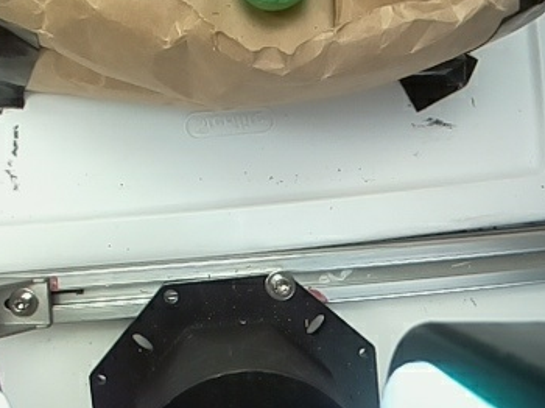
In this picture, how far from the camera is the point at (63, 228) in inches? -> about 10.4 inches
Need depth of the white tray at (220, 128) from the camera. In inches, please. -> about 10.9 inches
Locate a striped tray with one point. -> striped tray not found
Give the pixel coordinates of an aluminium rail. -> (422, 270)
